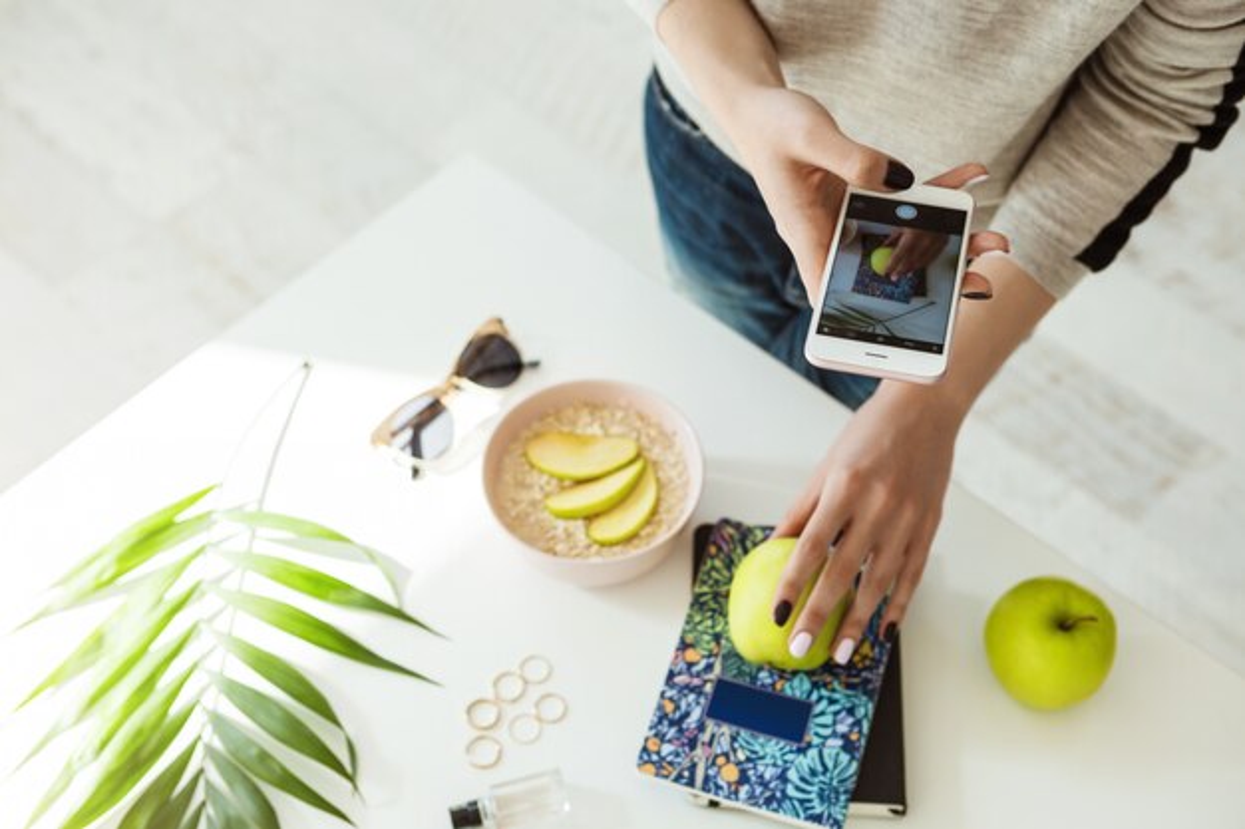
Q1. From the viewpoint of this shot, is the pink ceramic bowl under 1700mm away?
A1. yes

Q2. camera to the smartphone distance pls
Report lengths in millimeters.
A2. 971mm

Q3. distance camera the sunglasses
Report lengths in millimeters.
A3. 1128mm

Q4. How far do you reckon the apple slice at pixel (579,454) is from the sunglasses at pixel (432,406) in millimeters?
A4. 104mm

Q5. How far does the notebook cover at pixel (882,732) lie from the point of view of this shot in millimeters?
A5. 1016mm

